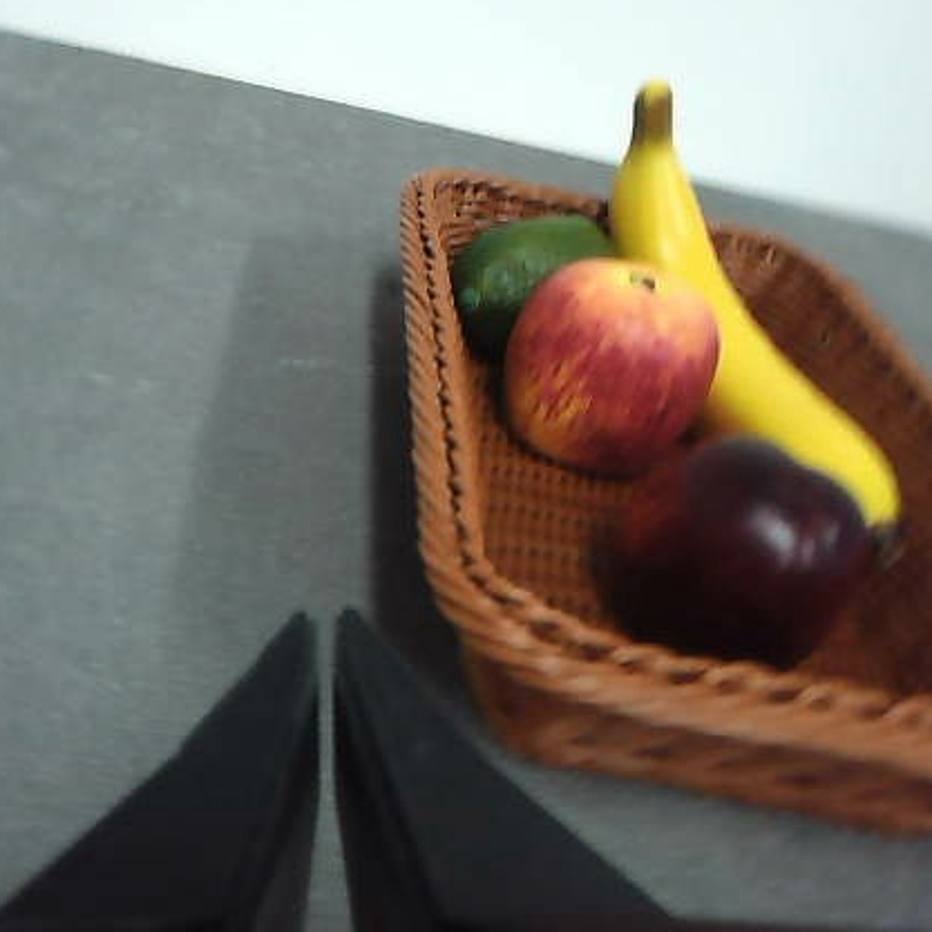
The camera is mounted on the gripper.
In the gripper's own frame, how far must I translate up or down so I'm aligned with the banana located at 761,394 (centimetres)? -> 5.5 cm down
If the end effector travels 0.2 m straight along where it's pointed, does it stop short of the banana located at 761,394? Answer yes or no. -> yes
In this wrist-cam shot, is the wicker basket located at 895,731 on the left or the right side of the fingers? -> right
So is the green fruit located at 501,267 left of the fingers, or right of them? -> right
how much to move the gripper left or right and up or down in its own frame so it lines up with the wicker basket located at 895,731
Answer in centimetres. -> 12.0 cm to the right and 7.2 cm down
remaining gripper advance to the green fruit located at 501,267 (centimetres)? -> approximately 27.9 cm
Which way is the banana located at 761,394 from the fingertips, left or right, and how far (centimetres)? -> 15.3 cm to the right
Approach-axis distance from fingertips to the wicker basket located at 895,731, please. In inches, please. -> approximately 2.9 in
